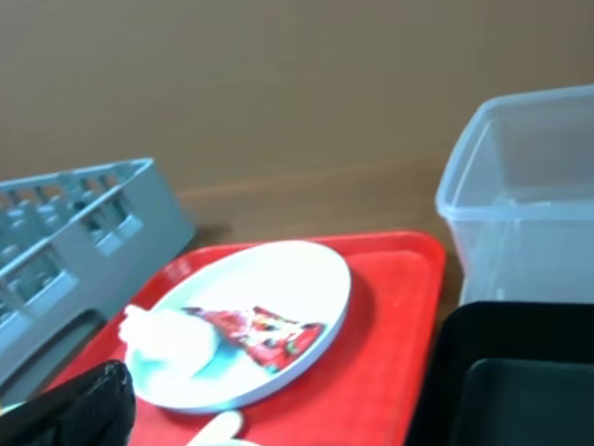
Query: How far left/right must the TCP travel to sit in line with the plate at [287, 278] (cm)? Positive means right.
Result: -7.8
Query: In the end effector's frame, what displacement reaches the red tray at [332, 422] (cm)? Count right and down and forward as positive.
Result: [-2.6, 17.7, 14.9]
Query: how far ahead along the gripper direction is the plate at [287, 278]
(in cm)
Result: 30.5
